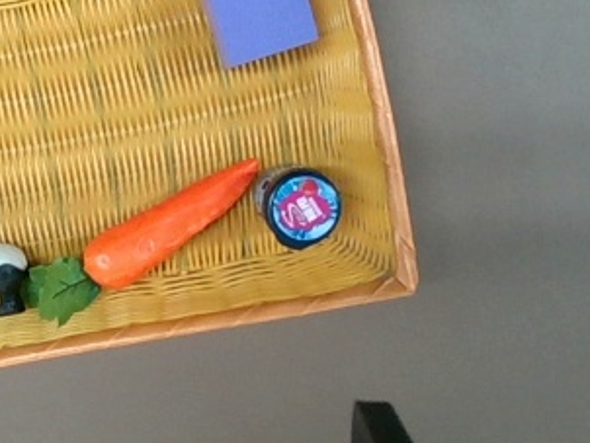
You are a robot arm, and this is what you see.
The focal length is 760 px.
1. Give a pixel on the small round blue-lidded tin, and its distance along the optical axis in centimetres. It may not be in the frame, in which case answer "none".
<303, 207>, 48.0 centimetres
2. Depth estimate for the carrot at <168, 225>, please. (in centimetres) Number only. It may not be in the frame, in which case answer "none".
52.3
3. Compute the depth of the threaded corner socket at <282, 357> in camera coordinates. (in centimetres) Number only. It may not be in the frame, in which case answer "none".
none
4. What's the depth to the purple block, in centimetres? Number only. It may not be in the frame, in which case answer "none".
47.7
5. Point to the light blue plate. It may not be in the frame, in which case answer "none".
none
6. Estimate the camera's range to the spot at pixel <274, 100>. (in centimetres) Number only.
54.7
